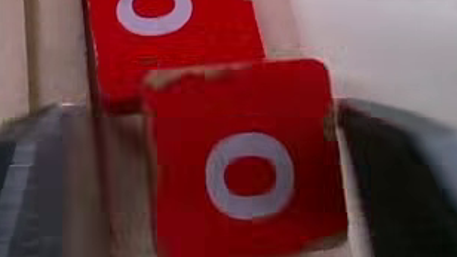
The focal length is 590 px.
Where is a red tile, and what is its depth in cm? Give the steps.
Pixel: (244, 149)
Endpoints: (153, 171), (337, 151)
Size in the image = sqrt((337 - 153)**2 + (171 - 151)**2) = 185 px
Physical size ~ 3.0 cm
Distance from the camera = focal length * physical size / size in the image = 590 * 3.0 / 185 = 9.6 cm
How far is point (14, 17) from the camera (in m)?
0.113
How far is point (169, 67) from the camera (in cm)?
10.2
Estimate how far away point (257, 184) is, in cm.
9.4
